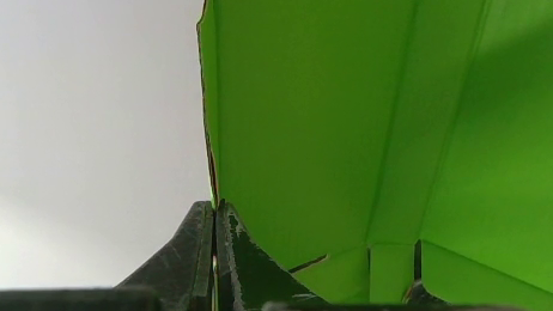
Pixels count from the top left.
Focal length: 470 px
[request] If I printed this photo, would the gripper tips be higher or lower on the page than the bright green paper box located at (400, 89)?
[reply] In the photo, the gripper tips appear lower than the bright green paper box located at (400, 89).
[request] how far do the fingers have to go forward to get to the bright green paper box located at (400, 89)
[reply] Roughly 3.8 cm ahead of the tips.
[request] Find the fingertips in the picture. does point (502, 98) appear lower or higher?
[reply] In the picture, point (502, 98) appears higher than the fingertips.
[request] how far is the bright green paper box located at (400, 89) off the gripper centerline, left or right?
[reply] Just about 6.3 cm to the right.
